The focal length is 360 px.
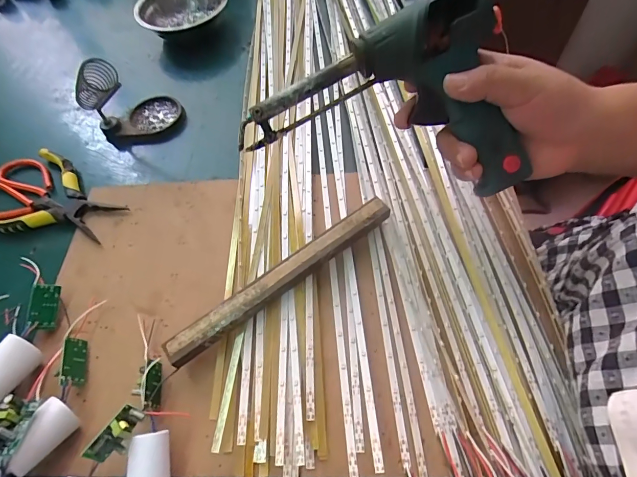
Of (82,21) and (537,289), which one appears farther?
(82,21)

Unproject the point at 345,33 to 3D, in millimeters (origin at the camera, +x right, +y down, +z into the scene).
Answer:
(34, -256, 451)

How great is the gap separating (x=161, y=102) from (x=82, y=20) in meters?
0.30

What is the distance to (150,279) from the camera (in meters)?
0.34

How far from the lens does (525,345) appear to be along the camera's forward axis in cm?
27.0

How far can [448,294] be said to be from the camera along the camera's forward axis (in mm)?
298

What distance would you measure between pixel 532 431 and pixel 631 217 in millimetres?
153

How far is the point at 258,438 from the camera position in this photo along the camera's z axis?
25.5 cm

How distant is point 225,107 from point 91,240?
21.2 cm

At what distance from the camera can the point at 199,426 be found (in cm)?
27.0

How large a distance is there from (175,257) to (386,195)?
0.691ft

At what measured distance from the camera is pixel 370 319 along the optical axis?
0.985 feet

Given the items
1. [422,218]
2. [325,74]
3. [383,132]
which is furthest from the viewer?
[383,132]

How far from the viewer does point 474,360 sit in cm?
27.2

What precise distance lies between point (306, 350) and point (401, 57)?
221mm

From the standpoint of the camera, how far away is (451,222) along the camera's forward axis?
1.081 ft

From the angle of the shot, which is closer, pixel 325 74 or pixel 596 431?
pixel 596 431

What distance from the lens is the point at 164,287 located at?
0.33m

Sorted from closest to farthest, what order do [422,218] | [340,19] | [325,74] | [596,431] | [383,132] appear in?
[596,431], [325,74], [422,218], [383,132], [340,19]

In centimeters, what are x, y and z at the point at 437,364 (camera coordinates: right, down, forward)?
(8.9, 9.4, 27.1)

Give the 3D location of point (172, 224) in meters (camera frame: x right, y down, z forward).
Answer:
(-0.147, -0.014, 0.365)

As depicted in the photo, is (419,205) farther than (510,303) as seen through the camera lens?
Yes

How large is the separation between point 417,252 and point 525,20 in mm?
699
